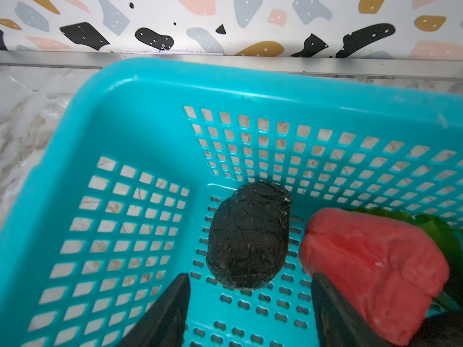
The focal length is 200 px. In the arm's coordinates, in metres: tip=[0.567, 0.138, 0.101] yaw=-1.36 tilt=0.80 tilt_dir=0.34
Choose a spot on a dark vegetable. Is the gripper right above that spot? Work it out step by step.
Dark vegetable: pixel (248, 237)
Going straight down, the gripper lands at: (254, 274)
Gap right in the picture ~ -0.003 m
Gap up in the picture ~ 0.020 m
Picture right, in the arm's axes = (cos(yaw), sin(yaw)) = (cos(-1.36), sin(-1.36)) = (0.209, -0.978)
Picture up, in the arm's axes = (-sin(yaw), cos(yaw)) = (0.978, 0.209)
Move = gap right * picture right + gap up * picture up = -0.003 * (0.209, -0.978) + 0.020 * (0.978, 0.209) = (0.019, 0.007) m
New position = tip + move = (0.567, 0.138) + (0.019, 0.007) = (0.586, 0.145) m
Distance to move = sqrt(0.019**2 + 0.007**2) = 0.02025 m
Lined up (within 0.02 m)? 0.02025 >= 0.02, so no
